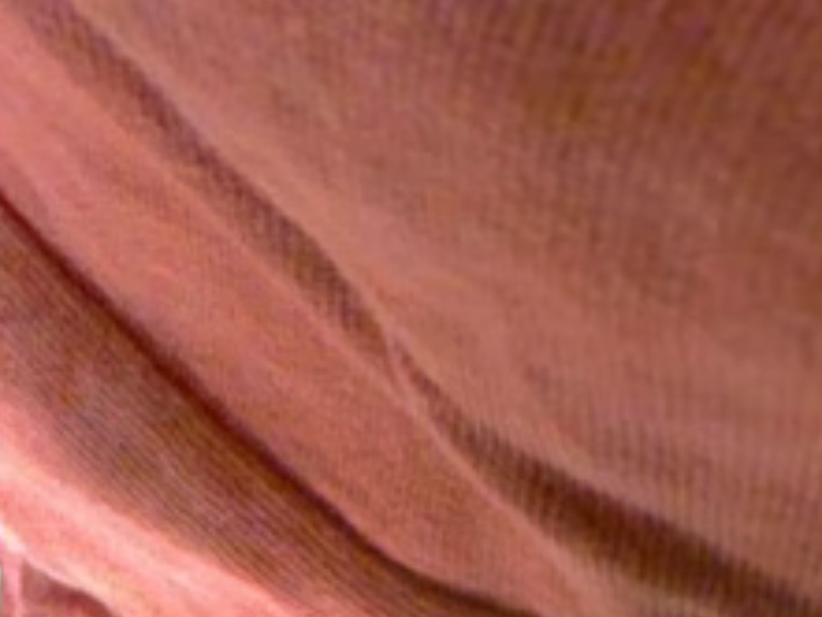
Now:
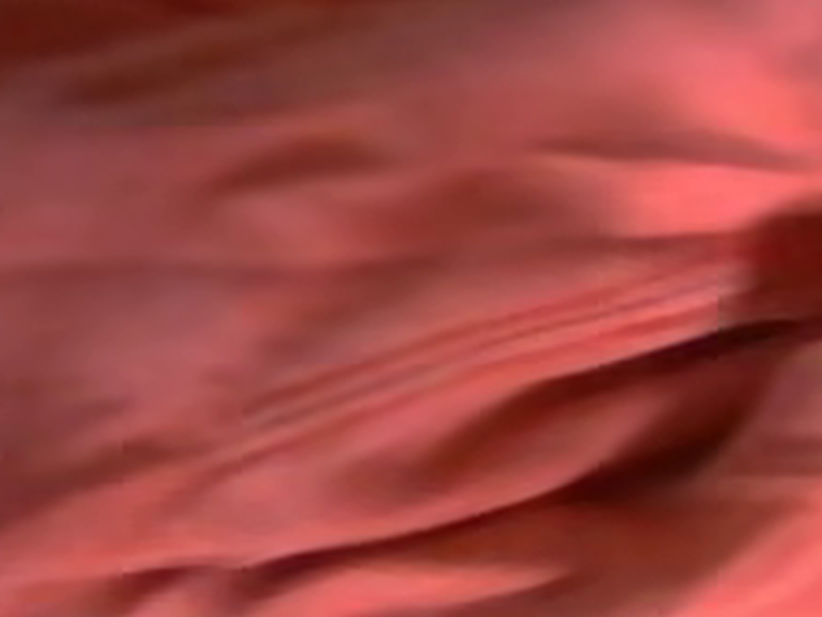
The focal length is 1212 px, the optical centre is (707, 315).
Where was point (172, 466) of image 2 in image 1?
out of view
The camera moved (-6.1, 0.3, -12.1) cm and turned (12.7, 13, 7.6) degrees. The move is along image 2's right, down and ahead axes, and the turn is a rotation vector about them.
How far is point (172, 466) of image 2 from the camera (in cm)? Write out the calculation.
In image 1: out of view, so can't triangulate
Depth by eye: about 16.4 cm
